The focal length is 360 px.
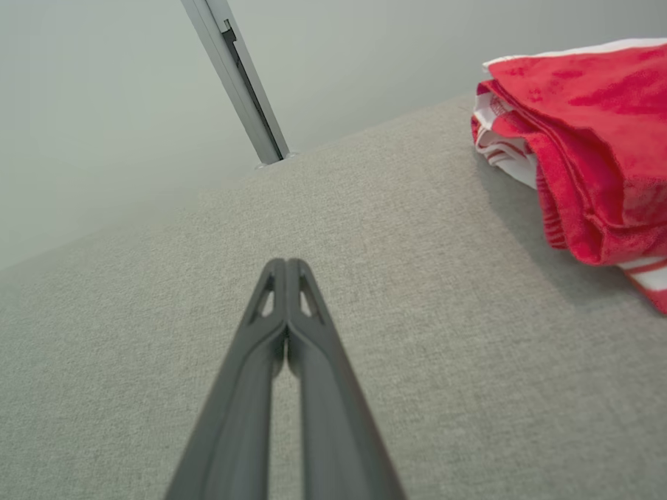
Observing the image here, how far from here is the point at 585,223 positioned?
17.5 centimetres

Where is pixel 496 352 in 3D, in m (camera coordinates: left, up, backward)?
(-0.077, -0.049, -0.183)

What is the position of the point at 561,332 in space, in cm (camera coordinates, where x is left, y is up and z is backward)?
(-10.6, -3.8, -18.1)

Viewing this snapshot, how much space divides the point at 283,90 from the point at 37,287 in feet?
1.649

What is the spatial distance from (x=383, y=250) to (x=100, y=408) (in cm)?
21.6

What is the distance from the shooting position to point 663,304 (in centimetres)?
17.2

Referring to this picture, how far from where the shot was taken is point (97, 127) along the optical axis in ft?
2.186

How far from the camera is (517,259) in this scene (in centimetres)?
21.7

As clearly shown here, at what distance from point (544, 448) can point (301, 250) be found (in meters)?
0.183

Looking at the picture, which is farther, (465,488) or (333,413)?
(465,488)

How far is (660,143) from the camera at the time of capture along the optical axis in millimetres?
171

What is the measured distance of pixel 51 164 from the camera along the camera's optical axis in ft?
2.310

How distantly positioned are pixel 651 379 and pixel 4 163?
1024 mm

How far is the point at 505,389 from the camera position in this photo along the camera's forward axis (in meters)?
0.170

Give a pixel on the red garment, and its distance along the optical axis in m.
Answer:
(624,144), 0.163 m

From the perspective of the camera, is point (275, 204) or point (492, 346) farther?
point (275, 204)

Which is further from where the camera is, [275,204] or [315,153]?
[315,153]

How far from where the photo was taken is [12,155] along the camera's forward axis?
684 mm
